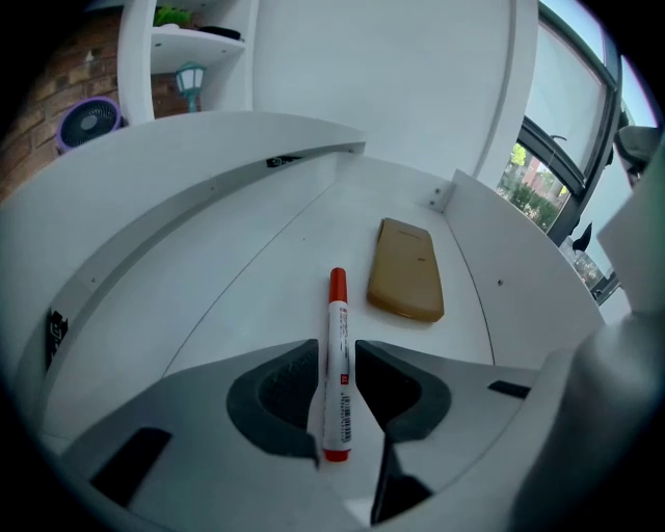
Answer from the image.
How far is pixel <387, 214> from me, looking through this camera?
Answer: ~27.7 centimeters.
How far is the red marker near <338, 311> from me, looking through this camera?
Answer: ~12.1 centimeters.
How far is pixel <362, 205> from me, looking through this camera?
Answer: ~28.9 centimeters.
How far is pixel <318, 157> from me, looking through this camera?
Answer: ~24.6 centimeters.
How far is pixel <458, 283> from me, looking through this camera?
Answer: ~17.8 centimeters.
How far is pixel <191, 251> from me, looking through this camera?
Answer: ~9.3 centimeters.
